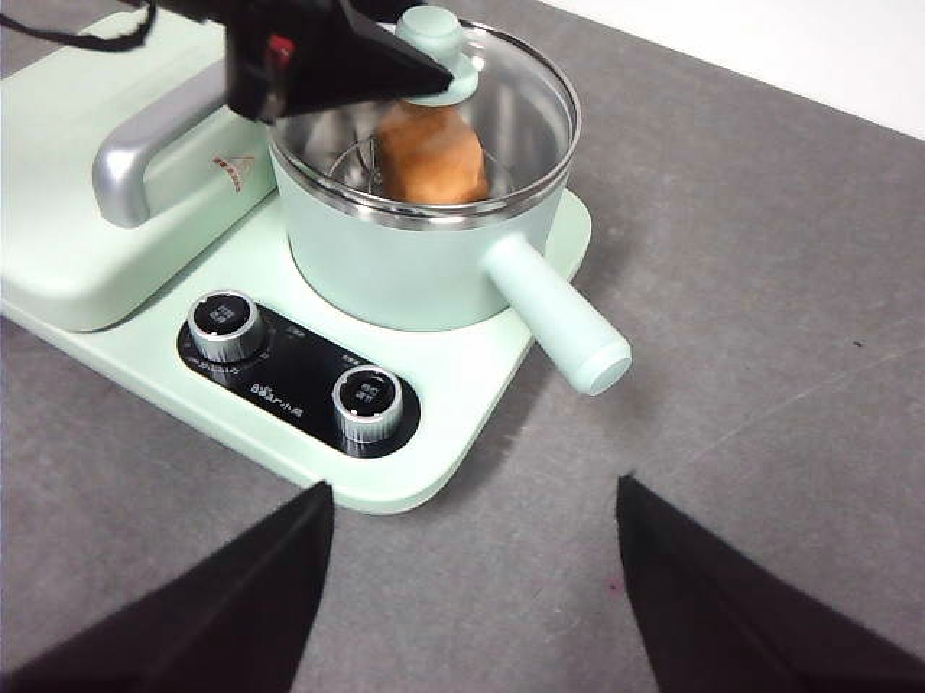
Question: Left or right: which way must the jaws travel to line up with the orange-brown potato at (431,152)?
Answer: left

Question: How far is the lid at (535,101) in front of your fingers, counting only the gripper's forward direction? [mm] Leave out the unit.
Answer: 272

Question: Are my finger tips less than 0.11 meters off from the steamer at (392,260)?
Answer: no

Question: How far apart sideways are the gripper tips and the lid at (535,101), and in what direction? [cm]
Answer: right: 3.3

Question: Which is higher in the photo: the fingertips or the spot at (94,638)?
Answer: the fingertips

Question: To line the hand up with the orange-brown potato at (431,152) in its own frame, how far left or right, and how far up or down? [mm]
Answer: left: 22 and up: 44

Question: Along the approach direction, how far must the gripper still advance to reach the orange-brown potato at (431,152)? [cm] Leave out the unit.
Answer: 23.2

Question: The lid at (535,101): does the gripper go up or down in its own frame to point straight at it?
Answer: up

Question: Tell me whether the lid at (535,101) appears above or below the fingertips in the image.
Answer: above

